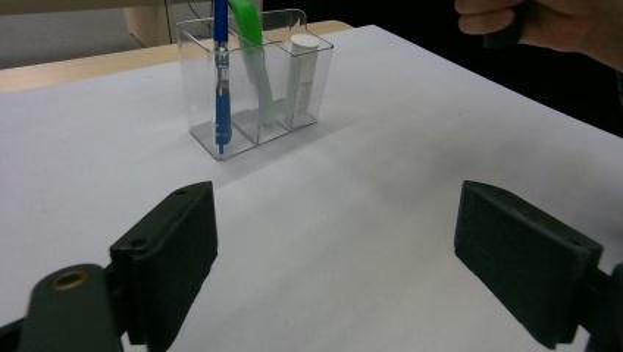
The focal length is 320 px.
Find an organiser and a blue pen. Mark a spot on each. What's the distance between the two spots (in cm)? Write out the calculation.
Organiser: pixel (278, 68), depth ≈ 26.1 cm
Blue pen: pixel (221, 55), depth ≈ 21.9 cm
Difference in the image plane ≈ 3.6 cm
Depth difference = 26.1 − 21.9 = 4.2 cm
Straight-line distance = √(difference in the image plane² + depth difference²) = √(3.6² + 4.2²) = 5.5 cm
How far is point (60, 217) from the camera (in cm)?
21.9
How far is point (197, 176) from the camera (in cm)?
26.8
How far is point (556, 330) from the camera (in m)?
0.067
